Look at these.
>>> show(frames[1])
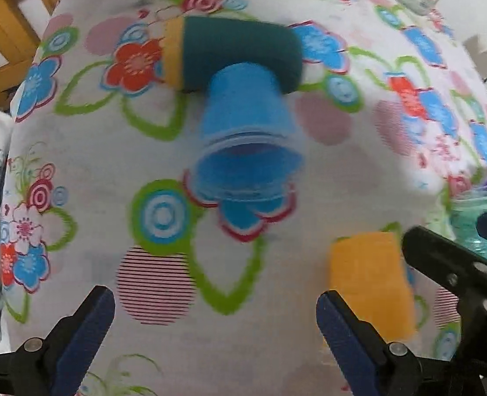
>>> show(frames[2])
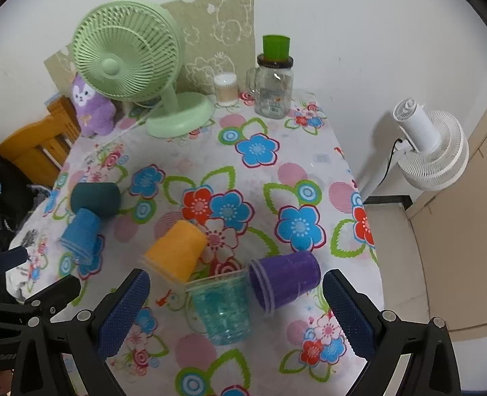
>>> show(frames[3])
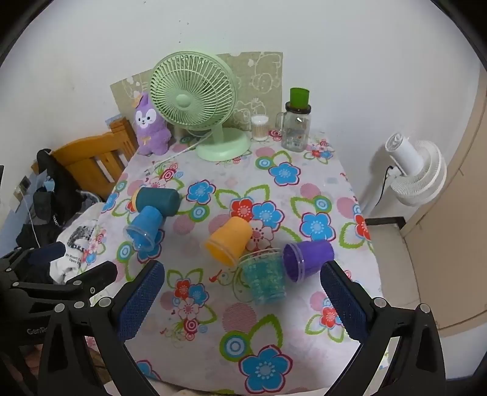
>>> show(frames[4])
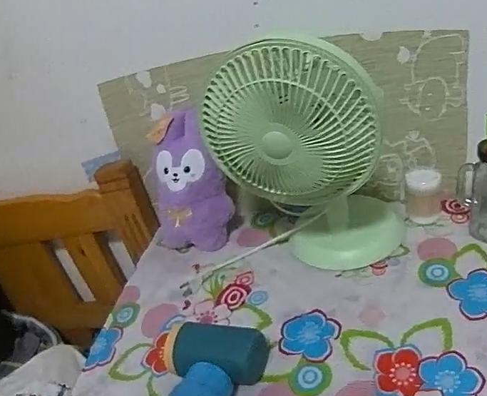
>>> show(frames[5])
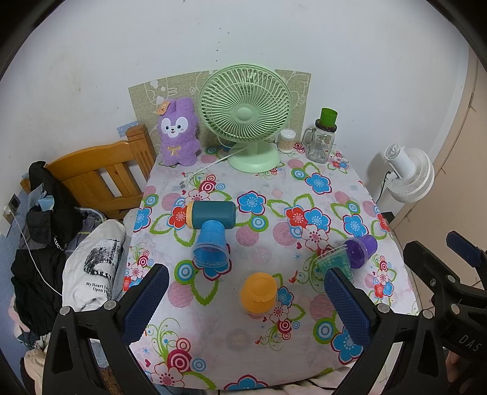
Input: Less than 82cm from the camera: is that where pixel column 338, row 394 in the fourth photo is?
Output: yes
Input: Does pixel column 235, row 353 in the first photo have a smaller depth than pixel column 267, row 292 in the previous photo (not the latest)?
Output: yes
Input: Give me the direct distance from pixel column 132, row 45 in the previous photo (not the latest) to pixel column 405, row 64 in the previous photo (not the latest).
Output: 43.3cm
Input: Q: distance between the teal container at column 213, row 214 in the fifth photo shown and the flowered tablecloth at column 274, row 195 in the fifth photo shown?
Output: 19.0cm
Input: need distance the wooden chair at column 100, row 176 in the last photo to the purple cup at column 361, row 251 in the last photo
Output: 97.7cm
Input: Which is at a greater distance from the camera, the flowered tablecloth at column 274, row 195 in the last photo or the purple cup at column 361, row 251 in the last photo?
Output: the flowered tablecloth
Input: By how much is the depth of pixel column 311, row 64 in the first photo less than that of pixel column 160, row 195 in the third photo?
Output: 15.1cm
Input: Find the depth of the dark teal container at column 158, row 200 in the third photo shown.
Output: 39.0cm
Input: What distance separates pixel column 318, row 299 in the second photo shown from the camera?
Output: 25.1cm
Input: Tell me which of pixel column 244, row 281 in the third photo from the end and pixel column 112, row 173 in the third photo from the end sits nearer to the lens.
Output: pixel column 244, row 281 in the third photo from the end
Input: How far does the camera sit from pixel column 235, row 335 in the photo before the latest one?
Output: 46.8cm
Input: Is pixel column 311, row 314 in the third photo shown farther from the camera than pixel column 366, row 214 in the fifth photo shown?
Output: no
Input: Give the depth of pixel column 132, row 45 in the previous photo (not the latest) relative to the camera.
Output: 68.9cm
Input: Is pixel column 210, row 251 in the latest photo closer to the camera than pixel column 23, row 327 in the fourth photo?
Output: yes
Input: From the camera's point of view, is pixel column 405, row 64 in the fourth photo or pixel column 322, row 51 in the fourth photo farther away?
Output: pixel column 405, row 64 in the fourth photo
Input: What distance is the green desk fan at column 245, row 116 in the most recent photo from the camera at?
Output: 37.4cm
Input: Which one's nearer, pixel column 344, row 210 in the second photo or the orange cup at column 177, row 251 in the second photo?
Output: the orange cup at column 177, row 251 in the second photo
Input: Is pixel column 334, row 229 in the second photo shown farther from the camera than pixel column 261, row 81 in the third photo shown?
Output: no
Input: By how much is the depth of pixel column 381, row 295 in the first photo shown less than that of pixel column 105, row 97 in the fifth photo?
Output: 26.4cm
